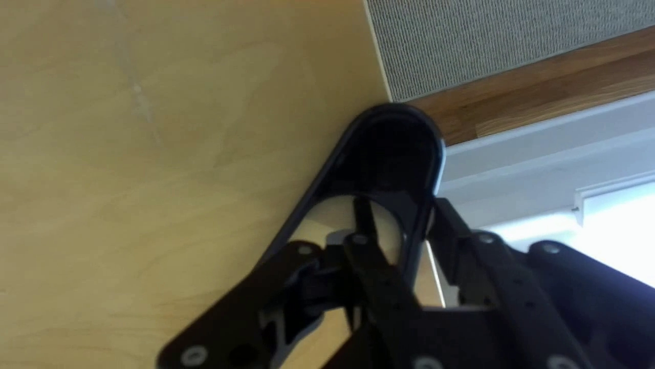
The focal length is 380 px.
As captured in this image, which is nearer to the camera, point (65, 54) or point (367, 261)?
point (367, 261)

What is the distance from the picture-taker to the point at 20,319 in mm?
215

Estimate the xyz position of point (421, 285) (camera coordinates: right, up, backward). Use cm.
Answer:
(4.4, -4.7, -17.9)

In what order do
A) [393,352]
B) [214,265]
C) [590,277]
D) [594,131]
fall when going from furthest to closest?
1. [594,131]
2. [214,265]
3. [590,277]
4. [393,352]

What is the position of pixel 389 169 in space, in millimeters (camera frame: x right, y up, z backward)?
(25, 7, -158)

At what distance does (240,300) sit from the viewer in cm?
9.6

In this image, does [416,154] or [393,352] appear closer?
[393,352]

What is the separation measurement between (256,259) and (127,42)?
0.110 m

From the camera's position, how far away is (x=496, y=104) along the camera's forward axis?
0.876 meters

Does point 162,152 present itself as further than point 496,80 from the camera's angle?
No

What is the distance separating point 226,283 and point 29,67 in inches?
5.08

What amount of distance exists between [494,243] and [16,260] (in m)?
0.234

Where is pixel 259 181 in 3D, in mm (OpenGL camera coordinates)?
(-32, 2, -169)

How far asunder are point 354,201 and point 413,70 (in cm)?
76.8

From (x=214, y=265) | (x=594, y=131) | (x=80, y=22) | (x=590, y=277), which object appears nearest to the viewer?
(x=590, y=277)

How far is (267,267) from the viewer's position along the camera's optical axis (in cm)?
11.0

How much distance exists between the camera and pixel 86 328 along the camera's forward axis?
0.213 metres

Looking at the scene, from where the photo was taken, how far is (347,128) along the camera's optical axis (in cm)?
15.5

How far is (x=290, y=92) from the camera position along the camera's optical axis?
0.153 metres

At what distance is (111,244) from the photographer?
0.190 m

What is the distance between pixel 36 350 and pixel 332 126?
0.734 feet

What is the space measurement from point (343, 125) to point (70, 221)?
0.145 m

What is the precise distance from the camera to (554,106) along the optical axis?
2.847ft
